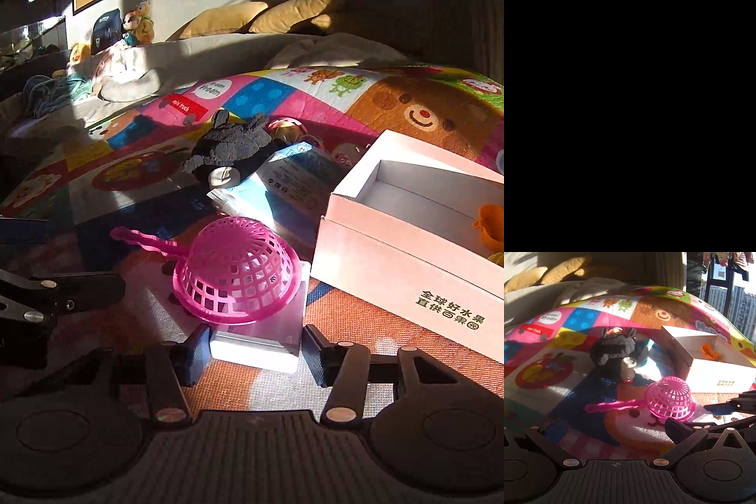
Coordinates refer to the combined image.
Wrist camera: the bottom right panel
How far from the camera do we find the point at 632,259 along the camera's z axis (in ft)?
3.178

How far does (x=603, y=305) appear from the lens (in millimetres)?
470

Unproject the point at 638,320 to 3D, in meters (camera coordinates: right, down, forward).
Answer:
(0.028, -0.184, 0.460)

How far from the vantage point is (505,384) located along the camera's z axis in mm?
241

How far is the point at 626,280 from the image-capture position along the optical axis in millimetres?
956

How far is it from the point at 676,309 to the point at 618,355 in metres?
0.366

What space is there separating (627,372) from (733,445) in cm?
19.8

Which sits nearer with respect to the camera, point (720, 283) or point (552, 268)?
point (552, 268)

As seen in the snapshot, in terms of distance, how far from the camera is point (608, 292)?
0.765 meters

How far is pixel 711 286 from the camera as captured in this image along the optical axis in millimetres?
2425

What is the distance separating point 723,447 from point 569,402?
205 mm

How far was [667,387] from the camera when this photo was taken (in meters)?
0.200

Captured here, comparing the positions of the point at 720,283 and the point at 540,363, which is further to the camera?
the point at 720,283

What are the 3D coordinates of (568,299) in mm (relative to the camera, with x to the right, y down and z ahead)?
(-347, -462, 746)

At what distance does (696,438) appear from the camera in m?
0.082

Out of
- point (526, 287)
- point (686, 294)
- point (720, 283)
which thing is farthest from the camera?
point (720, 283)

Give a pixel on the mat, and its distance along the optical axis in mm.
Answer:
(534,373), 265 mm

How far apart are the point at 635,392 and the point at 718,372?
158 millimetres

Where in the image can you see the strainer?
(670, 400)
